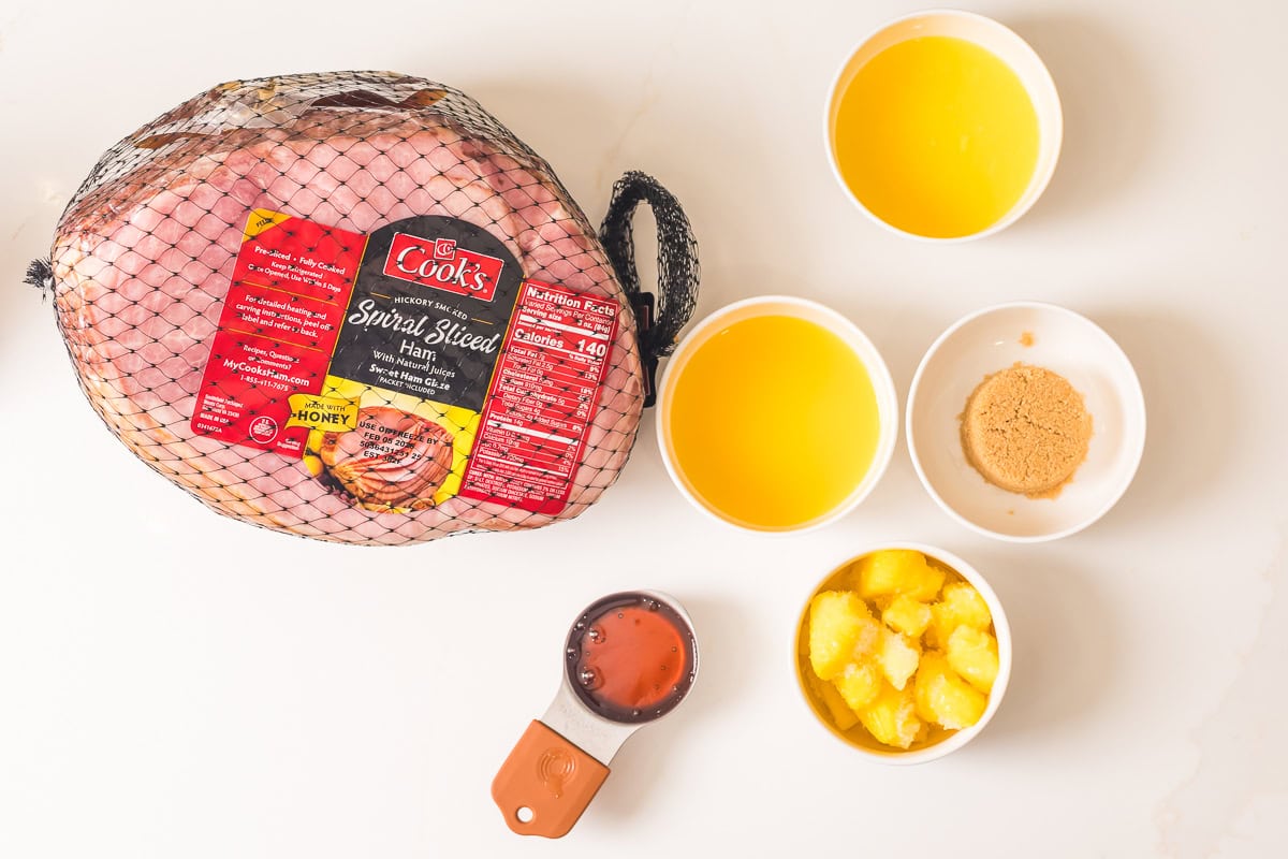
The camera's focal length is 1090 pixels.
Input: Need depth of the spiral sliced ham at 335,180 from the camera.
Output: 44.4 cm
Input: What's the depth of the plastic hanging loop at 669,268 in this frame?
Output: 48.5 cm
Input: Estimate how far from the lens the spoon of honey at 598,708 is.
Output: 49.9 cm
